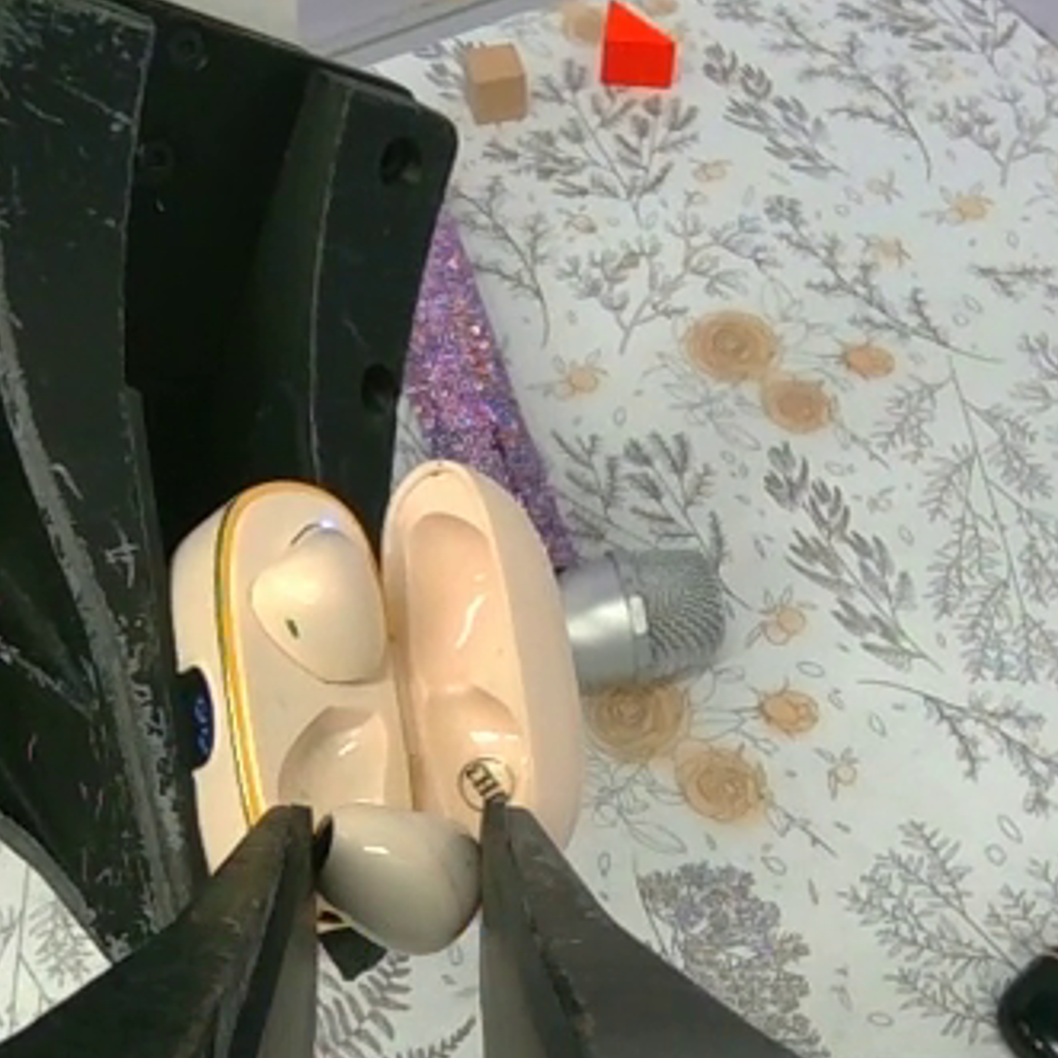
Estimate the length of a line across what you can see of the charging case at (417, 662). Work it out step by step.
Actual size ≈ 4.3 cm
Opposite edges: (207, 688), (568, 644)
Apparent size = √((568 − 207)² + (688 − 644)²) = 364 px
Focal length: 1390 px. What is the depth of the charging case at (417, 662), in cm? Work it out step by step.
Depth = focal length × actual size / apparent size = 1390 × 4.3 / 364 = 16.4 cm
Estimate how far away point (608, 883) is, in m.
0.466
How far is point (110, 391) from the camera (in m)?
0.172
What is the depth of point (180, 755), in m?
0.164
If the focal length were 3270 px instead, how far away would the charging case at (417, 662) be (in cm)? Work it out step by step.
Depth = focal length × actual size / apparent size = 3270 × 4.3 / 364 = 38.6 cm
